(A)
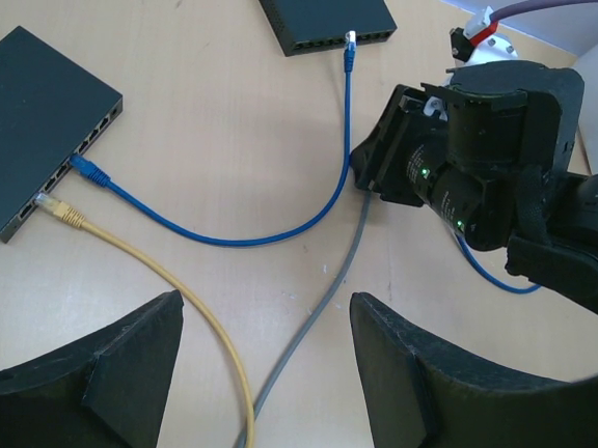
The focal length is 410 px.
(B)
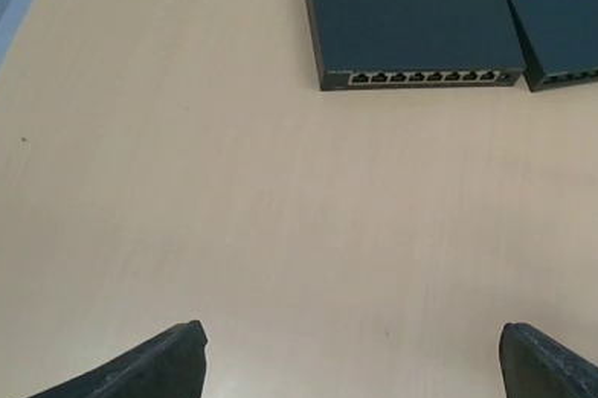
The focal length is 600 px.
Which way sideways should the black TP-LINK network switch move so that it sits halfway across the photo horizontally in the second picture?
left

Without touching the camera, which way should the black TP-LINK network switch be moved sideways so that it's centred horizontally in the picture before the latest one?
right

